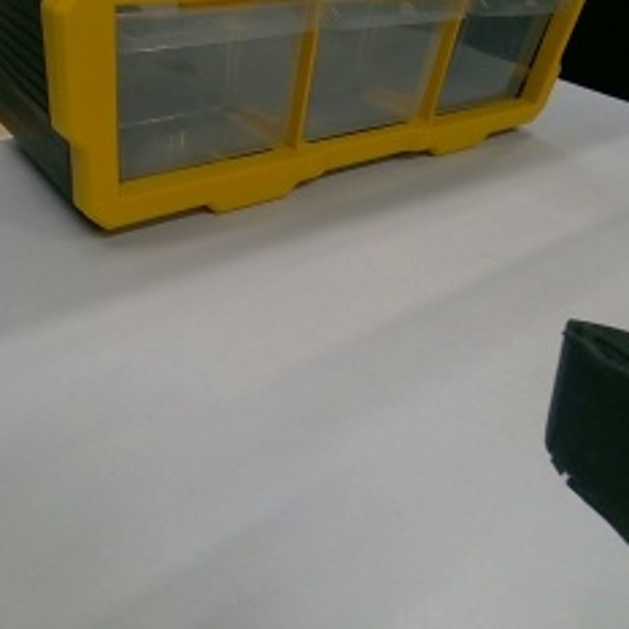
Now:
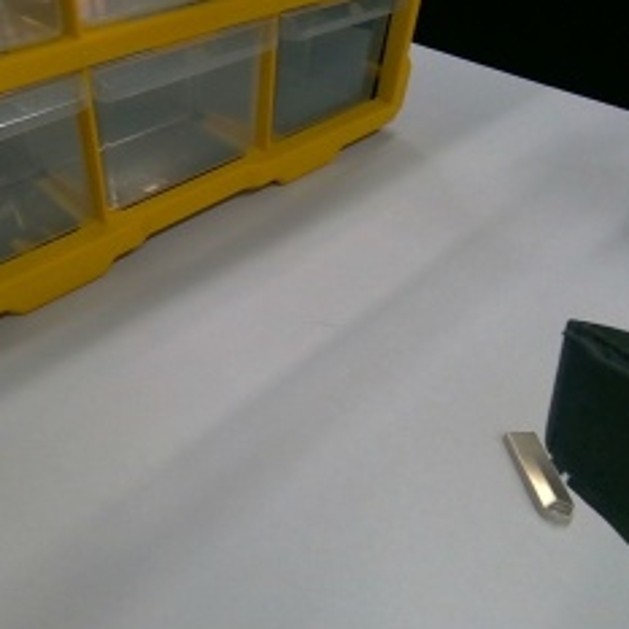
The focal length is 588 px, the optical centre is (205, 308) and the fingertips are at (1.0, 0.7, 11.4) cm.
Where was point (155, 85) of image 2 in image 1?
[369, 25]
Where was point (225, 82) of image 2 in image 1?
[396, 58]
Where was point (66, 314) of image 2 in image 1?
[253, 220]
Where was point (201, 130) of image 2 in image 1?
[362, 101]
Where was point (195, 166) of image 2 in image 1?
[369, 119]
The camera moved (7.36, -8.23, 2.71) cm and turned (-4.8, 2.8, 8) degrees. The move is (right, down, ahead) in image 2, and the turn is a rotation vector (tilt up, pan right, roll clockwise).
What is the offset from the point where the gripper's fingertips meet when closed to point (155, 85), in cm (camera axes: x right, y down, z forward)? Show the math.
In image 1: (369, 25)
Lens distortion: small
Without the rotation = (369, 25) rotated by (4.8, -2.8, -8) degrees = (300, -54)
Disparity in x = 300 - 155 = 145 px
Pixels from centre = 300 - 205 = 95 px
Depth = (focal length * move right - pixels from centre * move ahead) / disparity = (588 * 7.36 - 95 * 2.71) / 145 = (4327.68 - 257.45) / 145 = 4070.23 / 145 = 28.1 cm
Right of the camera = (x - centre x) * depth / focal length = (155 - 205) * 28.1 / 588 = -2.4 cm
Down from the camera = (y - centre y) * depth / focal length = (85 - 308) * 28.1 / 588 = -10.7 cm
From the fingertips = (right, down, depth) - fingertips = (-2.4, -10.7, 28.1) - (1.0, 0.7, 11.4) = (-3.4, -11.4, 16.7) cm
Between the fingers? no
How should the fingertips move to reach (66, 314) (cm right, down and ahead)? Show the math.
In image 1: (253, 220)
Lens distortion: small
Without the rotation = (253, 220) rotated by (4.8, -2.8, -8) degrees = (208, 165)
Disparity in y = 165 - 314 = -149 px
Pixels from centre = 165 - 308 = -143 px
Depth = (focal length * move down - pixels from centre * move ahead) / disparity = (588 * (-8.23) - (-143) * 2.71) / (-149) = (-4839.24 - (-387.53)) / (-149) = -4451.71 / (-149) = 29.9 cm
Right of the camera = (x - centre x) * depth / focal length = (66 - 205) * 29.9 / 588 = -7.1 cm
Down from the camera = (y - centre y) * depth / focal length = (314 - 308) * 29.9 / 588 = 0.3 cm
From the fingertips = (right, down, depth) - fingertips = (-7.1, 0.3, 29.9) - (1.0, 0.7, 11.4) = (-8.1, -0.4, 18.5) cm
Between the fingers? no
